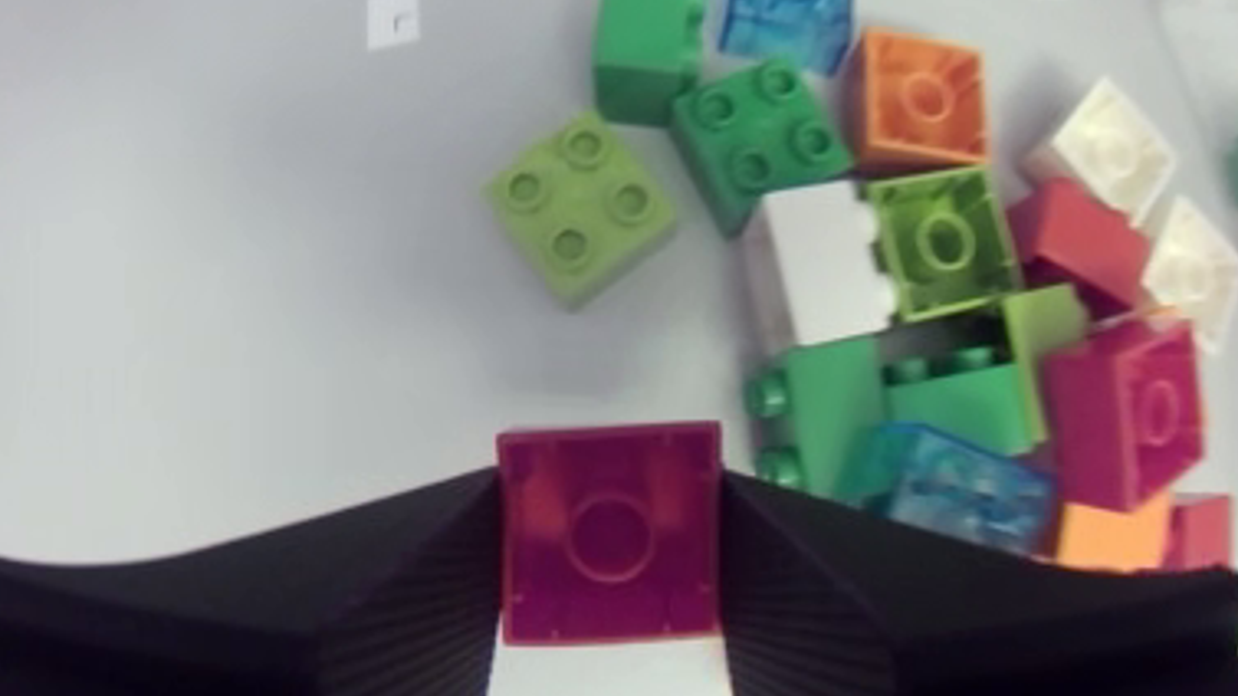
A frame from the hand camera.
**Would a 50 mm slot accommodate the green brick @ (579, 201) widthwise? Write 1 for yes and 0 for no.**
1

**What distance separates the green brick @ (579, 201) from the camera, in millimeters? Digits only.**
161

